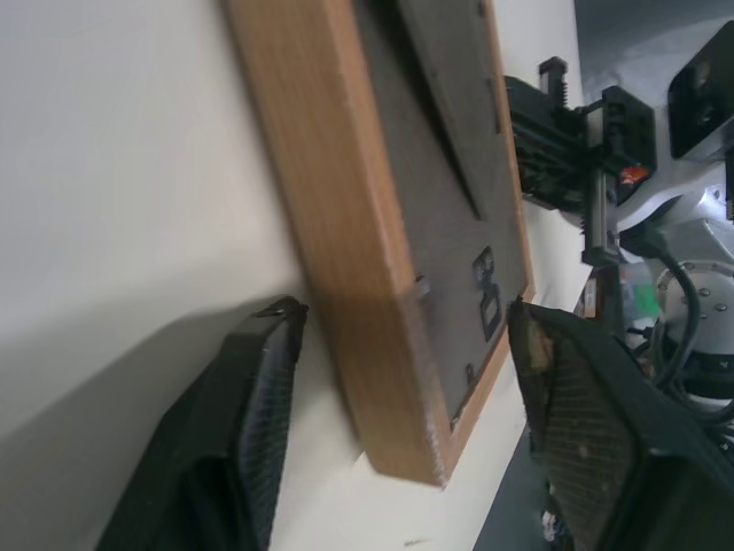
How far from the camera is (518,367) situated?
9.7cm

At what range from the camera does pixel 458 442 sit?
4.74 inches

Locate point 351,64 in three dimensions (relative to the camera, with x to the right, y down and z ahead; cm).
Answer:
(-0.3, -4.0, 8.4)

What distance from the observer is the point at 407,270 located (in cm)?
9.6

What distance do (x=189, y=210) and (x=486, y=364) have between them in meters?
0.102

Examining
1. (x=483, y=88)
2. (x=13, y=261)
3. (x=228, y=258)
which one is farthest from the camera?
(x=483, y=88)

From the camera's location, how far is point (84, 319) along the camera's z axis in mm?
70

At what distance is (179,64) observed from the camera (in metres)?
0.081

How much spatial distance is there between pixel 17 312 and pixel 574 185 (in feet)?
0.726

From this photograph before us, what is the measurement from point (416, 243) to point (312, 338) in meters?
0.035

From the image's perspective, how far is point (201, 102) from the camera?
85 millimetres

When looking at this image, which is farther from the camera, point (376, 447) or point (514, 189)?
point (514, 189)

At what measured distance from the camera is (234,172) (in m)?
0.092

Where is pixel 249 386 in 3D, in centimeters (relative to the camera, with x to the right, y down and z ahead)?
(-1.8, 1.7, 6.9)

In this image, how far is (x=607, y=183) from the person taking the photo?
20.6 centimetres

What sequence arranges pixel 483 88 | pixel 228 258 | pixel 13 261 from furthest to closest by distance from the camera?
pixel 483 88
pixel 228 258
pixel 13 261

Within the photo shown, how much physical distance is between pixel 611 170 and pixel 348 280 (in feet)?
0.542

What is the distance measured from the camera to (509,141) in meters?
0.175

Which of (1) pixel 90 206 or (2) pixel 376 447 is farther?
(2) pixel 376 447

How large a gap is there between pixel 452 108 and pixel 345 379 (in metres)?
0.076

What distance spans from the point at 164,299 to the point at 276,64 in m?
0.048

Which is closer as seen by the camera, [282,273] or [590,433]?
[590,433]

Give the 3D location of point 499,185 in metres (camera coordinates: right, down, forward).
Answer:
(0.048, -0.033, 0.163)
